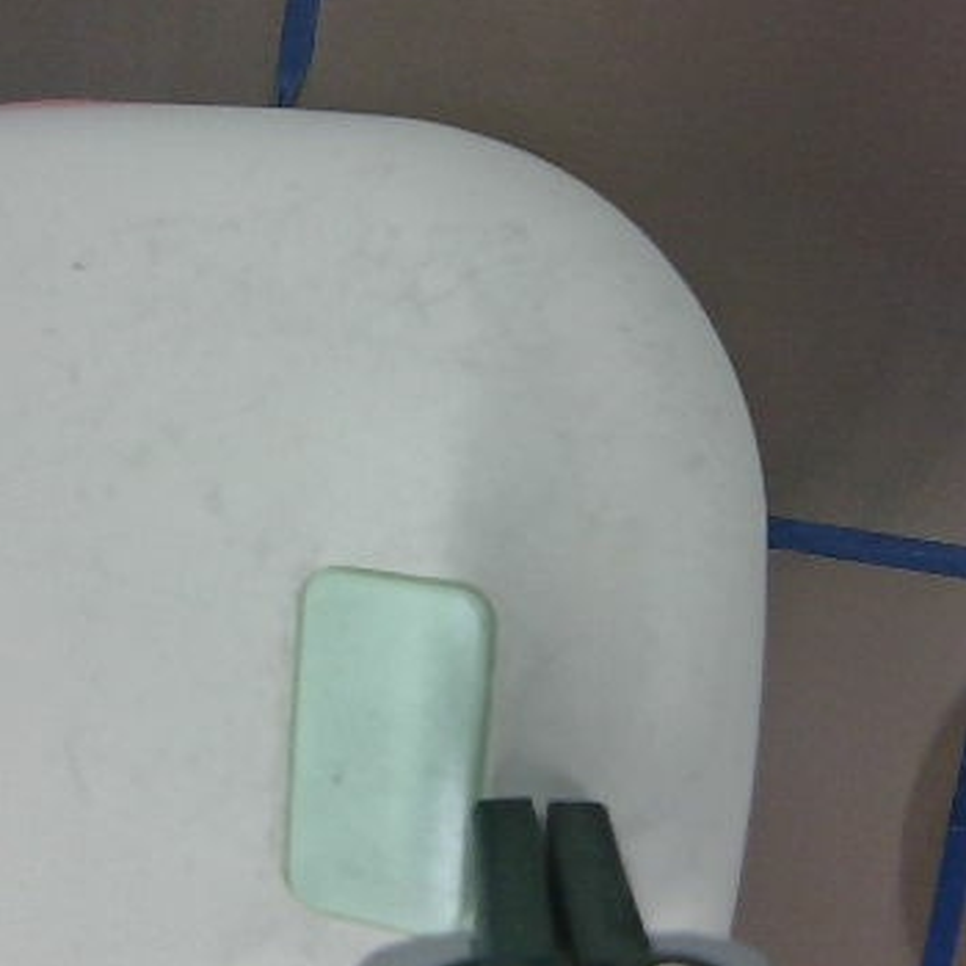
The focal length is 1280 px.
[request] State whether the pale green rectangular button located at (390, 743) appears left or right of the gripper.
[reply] left
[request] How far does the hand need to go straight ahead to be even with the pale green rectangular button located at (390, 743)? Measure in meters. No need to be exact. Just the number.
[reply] 0.04
